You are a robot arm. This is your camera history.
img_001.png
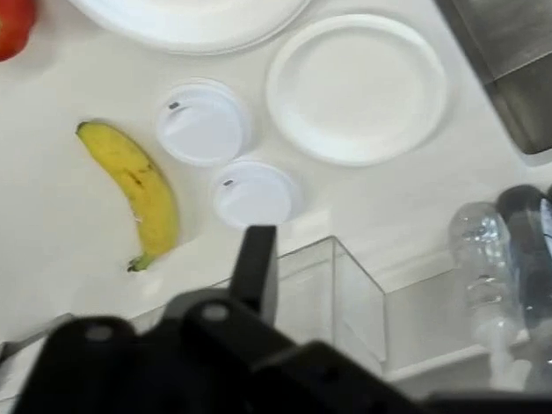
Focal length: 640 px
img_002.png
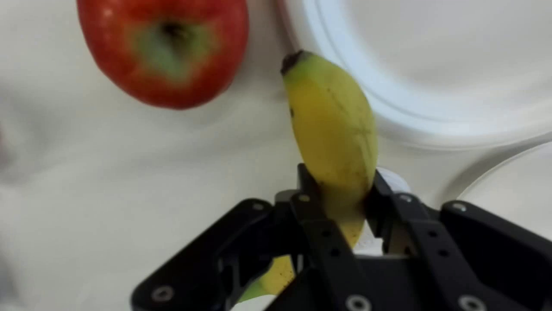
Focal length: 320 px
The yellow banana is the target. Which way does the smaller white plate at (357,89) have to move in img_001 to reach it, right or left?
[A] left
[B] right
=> A
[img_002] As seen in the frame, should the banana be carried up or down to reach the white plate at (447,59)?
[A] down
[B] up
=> B
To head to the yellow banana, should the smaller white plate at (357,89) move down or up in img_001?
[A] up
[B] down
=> B
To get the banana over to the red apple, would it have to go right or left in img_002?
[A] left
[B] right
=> A
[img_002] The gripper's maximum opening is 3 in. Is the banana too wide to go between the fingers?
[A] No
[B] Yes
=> A
